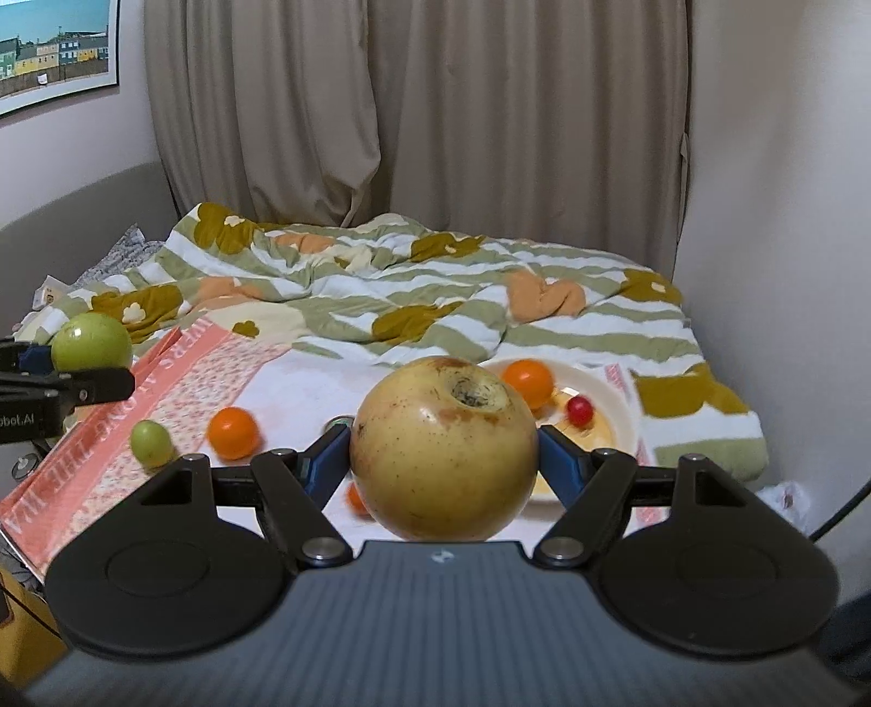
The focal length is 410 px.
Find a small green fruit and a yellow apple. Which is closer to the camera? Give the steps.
Small green fruit: at (151, 444), depth ≈ 32.6 cm
Yellow apple: at (444, 448), depth ≈ 10.7 cm
Comparison: 10.7 < 32.6
Closer: yellow apple
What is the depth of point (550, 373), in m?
0.414
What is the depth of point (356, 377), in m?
0.488
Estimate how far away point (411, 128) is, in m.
1.299
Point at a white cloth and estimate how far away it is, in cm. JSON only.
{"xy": [305, 392], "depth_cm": 45.9}
